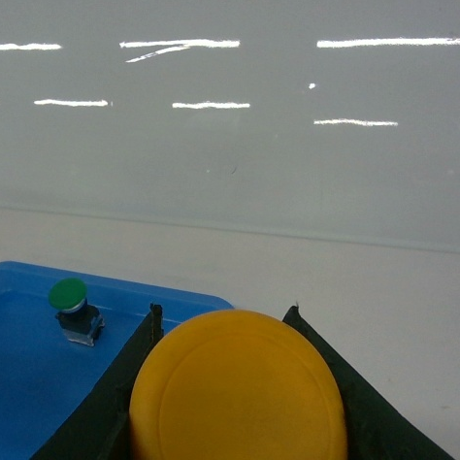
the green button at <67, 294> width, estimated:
4 centimeters
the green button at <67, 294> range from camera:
38 centimeters
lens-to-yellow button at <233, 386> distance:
7 centimeters
